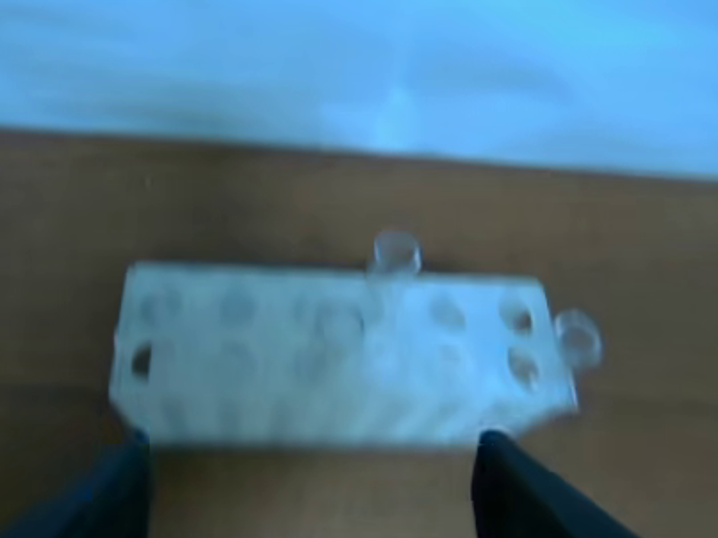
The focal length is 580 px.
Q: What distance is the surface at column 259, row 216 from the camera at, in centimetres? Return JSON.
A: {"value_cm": 35.6}
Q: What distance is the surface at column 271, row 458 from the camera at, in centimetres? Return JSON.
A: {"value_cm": 29.1}
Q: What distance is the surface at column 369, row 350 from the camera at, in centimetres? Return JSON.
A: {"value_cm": 23.1}
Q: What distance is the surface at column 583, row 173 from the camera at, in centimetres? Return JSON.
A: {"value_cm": 42.3}
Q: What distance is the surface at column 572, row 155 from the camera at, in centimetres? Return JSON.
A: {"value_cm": 41.2}
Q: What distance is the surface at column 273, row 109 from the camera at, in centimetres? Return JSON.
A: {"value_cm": 35.8}
